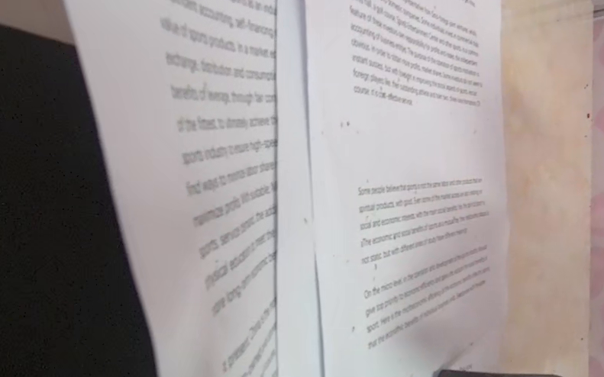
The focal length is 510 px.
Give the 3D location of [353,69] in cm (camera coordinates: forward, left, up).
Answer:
(20.6, -2.1, 4.3)

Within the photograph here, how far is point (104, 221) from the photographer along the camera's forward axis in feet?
0.406

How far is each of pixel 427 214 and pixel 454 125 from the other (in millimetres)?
57

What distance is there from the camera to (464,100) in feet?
0.951

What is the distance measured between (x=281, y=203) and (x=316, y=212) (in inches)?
0.73

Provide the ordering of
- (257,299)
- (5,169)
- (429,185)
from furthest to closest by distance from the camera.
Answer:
(429,185) > (257,299) > (5,169)

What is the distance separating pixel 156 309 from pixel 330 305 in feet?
0.240

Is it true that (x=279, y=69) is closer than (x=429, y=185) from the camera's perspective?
Yes

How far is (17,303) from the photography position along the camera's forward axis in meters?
0.108

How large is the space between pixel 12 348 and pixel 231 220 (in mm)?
63

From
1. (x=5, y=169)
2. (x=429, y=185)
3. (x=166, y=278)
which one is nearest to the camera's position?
(x=5, y=169)

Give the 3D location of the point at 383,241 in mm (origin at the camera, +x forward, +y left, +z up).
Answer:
(216, -35, -22)

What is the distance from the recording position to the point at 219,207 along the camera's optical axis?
5.84 inches

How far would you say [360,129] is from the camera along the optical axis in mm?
207

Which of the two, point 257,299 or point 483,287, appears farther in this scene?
point 483,287

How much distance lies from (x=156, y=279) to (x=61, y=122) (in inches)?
1.61

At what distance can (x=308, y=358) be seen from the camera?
6.92 inches

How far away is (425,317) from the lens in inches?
9.60

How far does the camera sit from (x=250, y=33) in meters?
0.162

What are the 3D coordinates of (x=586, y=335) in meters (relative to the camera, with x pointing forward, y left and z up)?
(0.532, -0.310, -0.150)

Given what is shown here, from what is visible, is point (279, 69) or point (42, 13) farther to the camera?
point (279, 69)

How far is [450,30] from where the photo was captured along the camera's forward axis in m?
0.280

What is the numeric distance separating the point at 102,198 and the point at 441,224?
0.597 feet
